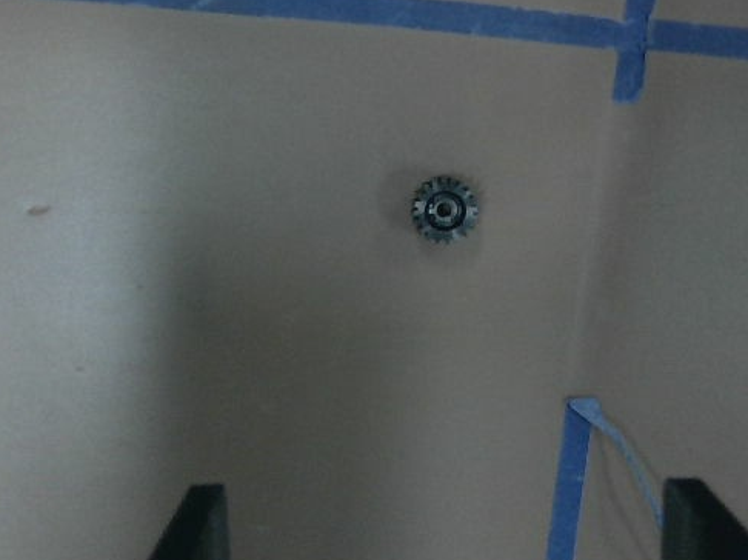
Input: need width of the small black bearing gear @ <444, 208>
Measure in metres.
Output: Close to 0.021 m.
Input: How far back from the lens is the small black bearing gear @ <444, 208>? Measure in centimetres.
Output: Roughly 23.5 cm.
